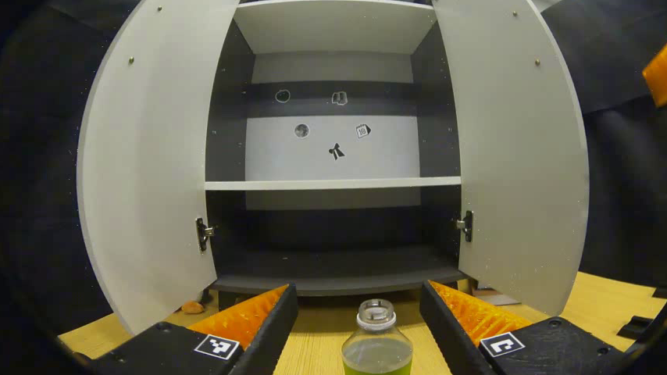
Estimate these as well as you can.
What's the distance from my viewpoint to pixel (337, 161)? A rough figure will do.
Around 660 mm.
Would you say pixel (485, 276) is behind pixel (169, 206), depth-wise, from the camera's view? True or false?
True.
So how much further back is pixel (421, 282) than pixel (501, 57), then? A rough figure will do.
Around 151 mm.
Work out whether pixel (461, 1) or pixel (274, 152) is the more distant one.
Pixel (274, 152).
